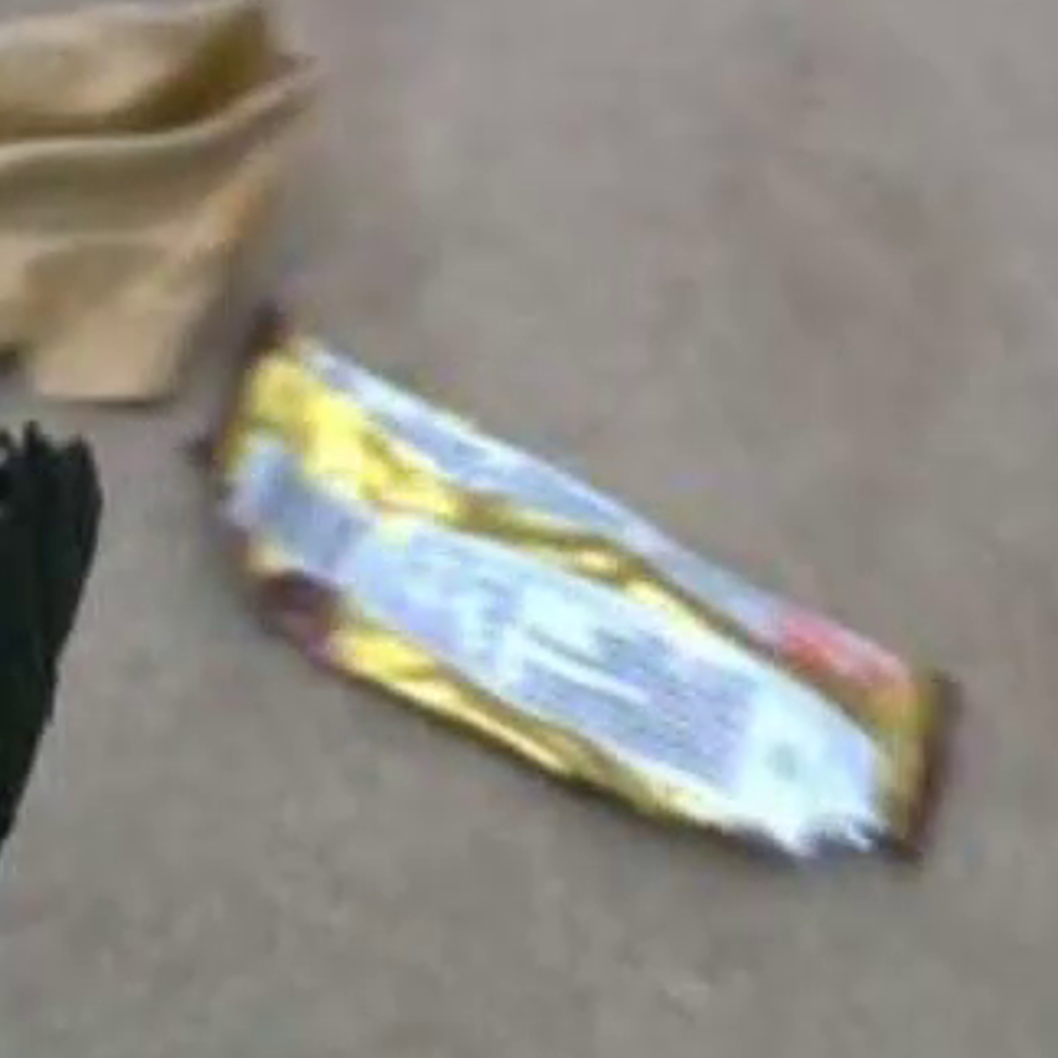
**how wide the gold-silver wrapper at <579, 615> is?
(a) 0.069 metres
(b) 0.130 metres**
(a)

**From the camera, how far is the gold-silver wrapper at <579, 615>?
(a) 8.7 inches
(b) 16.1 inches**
(b)

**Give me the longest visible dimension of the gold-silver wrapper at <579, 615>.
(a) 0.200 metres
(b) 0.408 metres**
(a)

